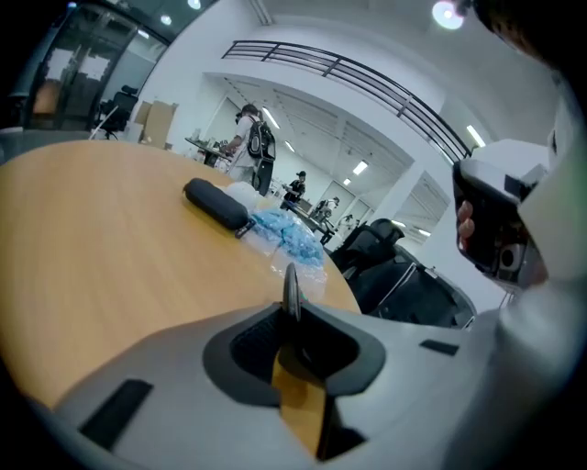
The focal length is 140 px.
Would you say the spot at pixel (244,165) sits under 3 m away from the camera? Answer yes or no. Yes
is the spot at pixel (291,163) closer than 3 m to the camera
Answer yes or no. No
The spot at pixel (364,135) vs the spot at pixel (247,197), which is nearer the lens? spot at pixel (247,197)
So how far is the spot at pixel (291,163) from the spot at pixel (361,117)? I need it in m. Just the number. 3.83
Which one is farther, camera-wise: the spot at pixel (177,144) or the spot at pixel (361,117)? spot at pixel (177,144)
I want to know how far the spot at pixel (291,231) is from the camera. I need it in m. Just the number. 0.35
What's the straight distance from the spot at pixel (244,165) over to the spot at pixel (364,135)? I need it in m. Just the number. 2.55
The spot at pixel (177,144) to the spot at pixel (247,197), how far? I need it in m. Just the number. 4.59
